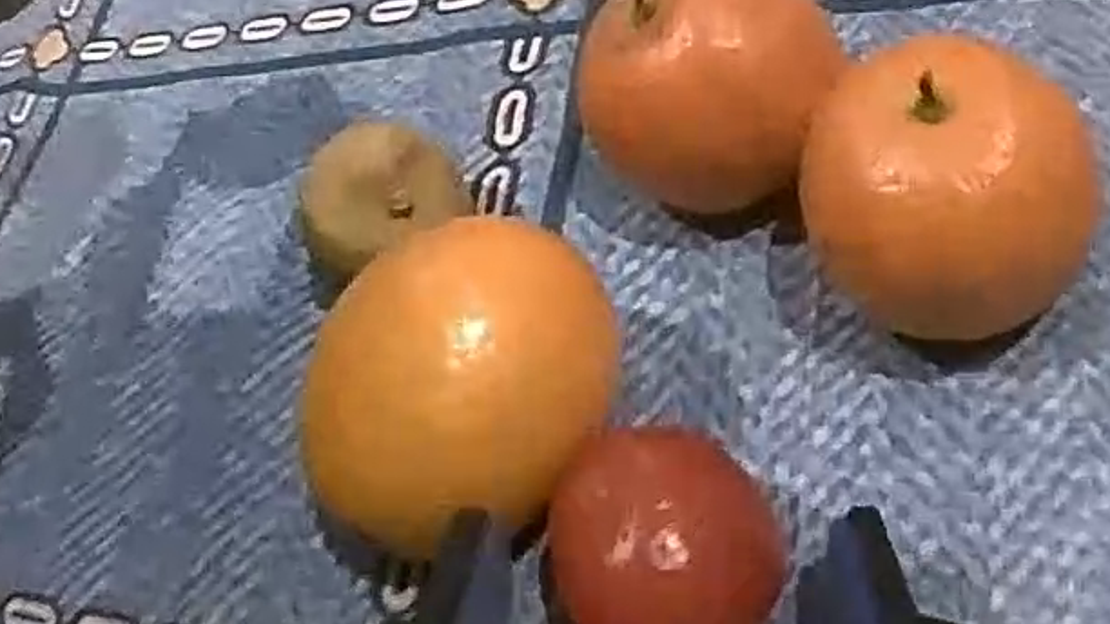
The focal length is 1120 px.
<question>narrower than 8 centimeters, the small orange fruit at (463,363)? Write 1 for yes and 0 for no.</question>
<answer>1</answer>
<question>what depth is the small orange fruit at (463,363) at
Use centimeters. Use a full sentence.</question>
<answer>Measured from the camera, the small orange fruit at (463,363) is 12.5 centimeters away.</answer>
